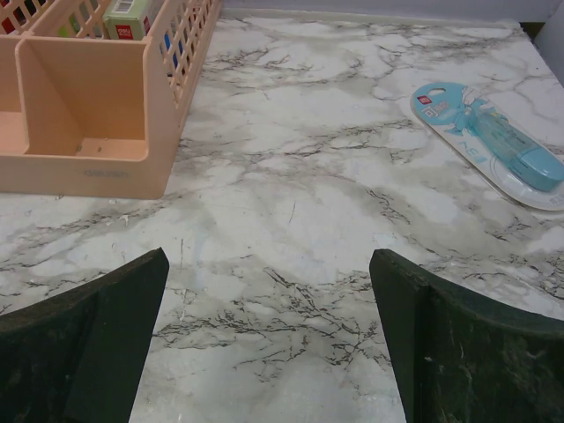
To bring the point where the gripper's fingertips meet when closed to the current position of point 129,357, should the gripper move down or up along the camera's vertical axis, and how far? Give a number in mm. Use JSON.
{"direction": "down", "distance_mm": 29}

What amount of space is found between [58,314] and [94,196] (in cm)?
20.6

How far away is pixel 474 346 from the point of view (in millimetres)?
72

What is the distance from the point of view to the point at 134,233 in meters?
0.244

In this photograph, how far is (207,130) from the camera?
1.007 ft

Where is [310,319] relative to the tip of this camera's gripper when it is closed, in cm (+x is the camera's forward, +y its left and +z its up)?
(6.3, -2.3, -4.7)

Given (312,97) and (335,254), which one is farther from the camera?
(312,97)

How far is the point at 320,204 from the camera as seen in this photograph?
0.864 ft

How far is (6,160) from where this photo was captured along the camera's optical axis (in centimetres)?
23.2

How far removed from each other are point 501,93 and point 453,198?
0.164 m

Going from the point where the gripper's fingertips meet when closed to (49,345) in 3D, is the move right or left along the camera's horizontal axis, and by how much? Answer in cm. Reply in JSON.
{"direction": "left", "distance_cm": 4.3}

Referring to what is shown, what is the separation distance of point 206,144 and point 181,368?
0.180 meters

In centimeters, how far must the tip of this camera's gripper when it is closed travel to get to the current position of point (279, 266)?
8.5

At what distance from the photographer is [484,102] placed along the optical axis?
33.7 centimetres

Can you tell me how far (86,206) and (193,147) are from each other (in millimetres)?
94

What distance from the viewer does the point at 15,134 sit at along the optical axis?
262 mm

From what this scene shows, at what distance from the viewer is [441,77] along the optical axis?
365 mm

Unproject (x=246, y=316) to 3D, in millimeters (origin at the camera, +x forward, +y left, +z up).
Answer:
(212, 23, -63)

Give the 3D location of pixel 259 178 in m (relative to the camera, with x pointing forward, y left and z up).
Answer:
(0.276, 0.019, 0.028)

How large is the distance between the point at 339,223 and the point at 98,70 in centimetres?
20.2

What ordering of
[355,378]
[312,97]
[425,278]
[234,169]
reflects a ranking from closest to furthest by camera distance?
1. [425,278]
2. [355,378]
3. [234,169]
4. [312,97]

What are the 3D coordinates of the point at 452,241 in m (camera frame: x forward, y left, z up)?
(0.248, -0.121, -0.020)

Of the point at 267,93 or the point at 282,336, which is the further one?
the point at 267,93

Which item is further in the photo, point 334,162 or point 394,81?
point 394,81

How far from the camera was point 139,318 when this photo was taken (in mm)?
119

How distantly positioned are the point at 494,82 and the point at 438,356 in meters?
0.373

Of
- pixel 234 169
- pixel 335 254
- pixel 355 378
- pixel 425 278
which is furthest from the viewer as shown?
pixel 234 169
